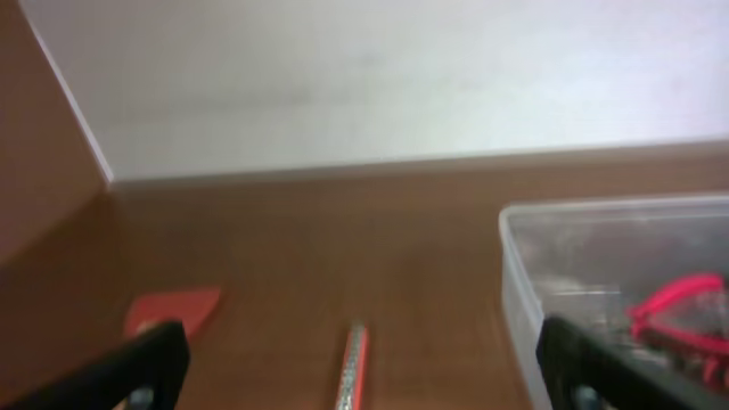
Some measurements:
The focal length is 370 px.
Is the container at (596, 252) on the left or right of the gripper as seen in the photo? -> right
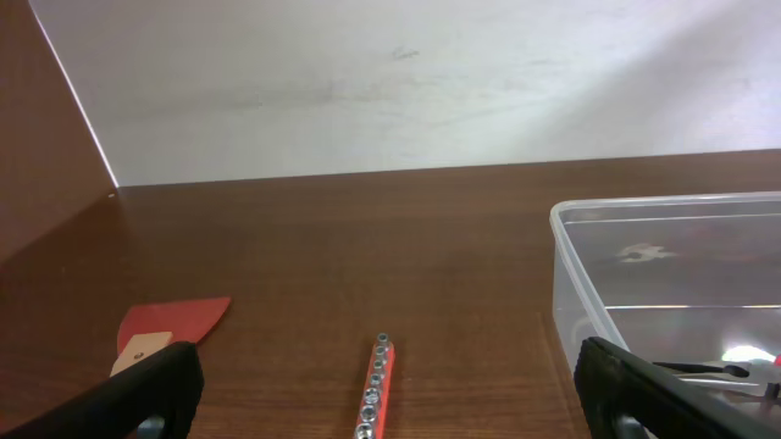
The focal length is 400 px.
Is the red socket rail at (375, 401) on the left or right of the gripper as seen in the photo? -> left
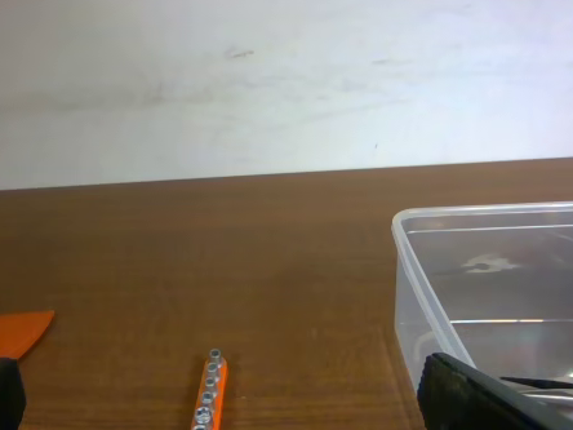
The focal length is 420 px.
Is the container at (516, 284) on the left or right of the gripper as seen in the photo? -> right
